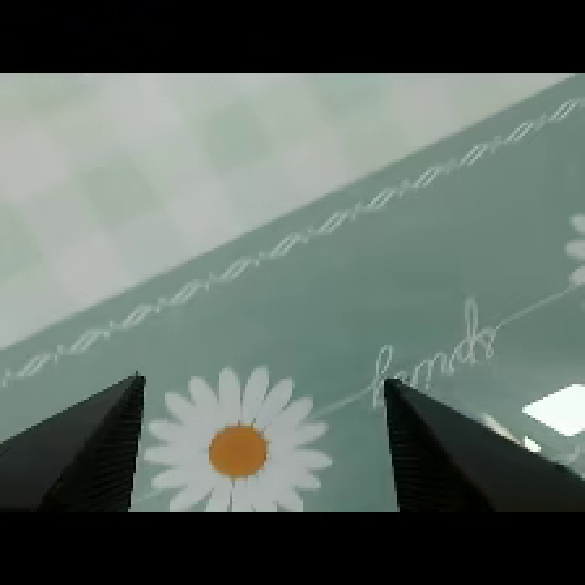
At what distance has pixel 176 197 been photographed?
376 mm

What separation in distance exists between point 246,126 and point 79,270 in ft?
0.433

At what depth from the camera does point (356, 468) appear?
0.418 m

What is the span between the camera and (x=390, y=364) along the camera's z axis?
0.410 m

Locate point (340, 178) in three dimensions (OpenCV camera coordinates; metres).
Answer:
(0.042, -0.077, 0.389)

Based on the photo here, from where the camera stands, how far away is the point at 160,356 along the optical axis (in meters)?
0.390

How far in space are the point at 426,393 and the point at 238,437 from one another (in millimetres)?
127

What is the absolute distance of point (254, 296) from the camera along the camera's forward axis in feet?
1.285

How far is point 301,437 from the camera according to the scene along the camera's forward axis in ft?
1.343

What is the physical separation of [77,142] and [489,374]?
300mm

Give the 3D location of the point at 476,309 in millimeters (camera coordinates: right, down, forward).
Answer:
(134, 4, 413)

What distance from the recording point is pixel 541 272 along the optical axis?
0.416 metres

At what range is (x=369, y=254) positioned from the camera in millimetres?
398

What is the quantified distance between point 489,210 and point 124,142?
23.3 centimetres

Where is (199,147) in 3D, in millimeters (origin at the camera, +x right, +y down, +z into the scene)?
(-43, -93, 374)

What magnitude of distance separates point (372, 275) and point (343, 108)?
105mm

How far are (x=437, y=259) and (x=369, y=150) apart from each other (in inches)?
3.26

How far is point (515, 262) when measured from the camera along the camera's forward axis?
0.412 metres
